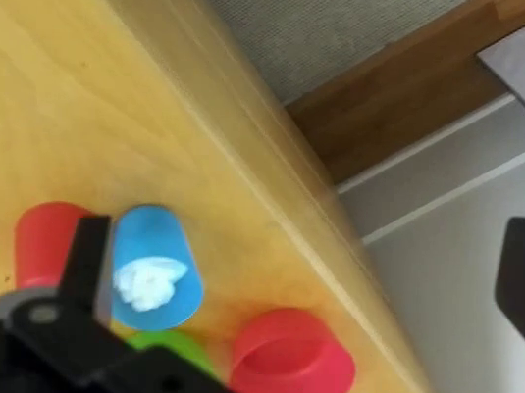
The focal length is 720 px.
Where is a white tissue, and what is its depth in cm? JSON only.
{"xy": [146, 278], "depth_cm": 56.6}
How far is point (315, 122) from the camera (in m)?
1.452
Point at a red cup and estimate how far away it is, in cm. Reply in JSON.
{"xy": [290, 360], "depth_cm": 71.2}
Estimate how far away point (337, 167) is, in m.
1.509
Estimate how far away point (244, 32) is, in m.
1.358
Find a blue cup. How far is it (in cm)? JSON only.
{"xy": [150, 237], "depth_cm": 55.6}
